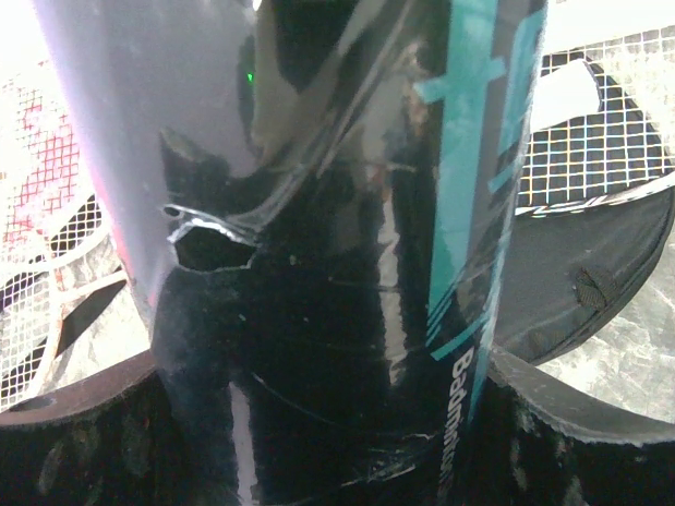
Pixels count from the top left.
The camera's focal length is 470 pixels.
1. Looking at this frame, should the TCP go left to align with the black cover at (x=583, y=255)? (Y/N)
N.
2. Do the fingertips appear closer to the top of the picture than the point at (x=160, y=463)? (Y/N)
Y.
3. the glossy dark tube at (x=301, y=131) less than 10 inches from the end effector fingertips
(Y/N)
Y.
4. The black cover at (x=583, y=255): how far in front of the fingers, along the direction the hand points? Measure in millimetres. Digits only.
87
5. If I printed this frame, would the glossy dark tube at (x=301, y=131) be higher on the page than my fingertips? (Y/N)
Y.
